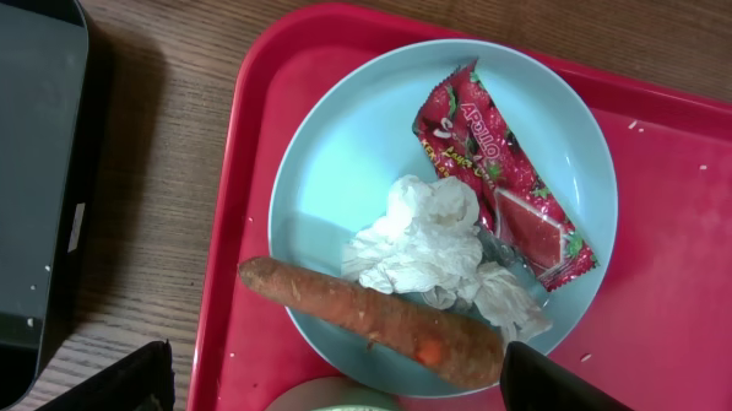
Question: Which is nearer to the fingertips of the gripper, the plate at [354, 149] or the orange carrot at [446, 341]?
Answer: The orange carrot.

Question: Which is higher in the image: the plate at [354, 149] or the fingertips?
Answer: The plate at [354, 149].

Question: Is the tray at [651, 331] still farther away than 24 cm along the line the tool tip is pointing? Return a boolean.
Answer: False

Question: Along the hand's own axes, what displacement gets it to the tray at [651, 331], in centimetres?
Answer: 19.9 cm right / 10.1 cm down / 12.5 cm forward.

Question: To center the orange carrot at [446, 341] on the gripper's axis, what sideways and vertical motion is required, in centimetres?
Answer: 5.2 cm right / 6.4 cm down.

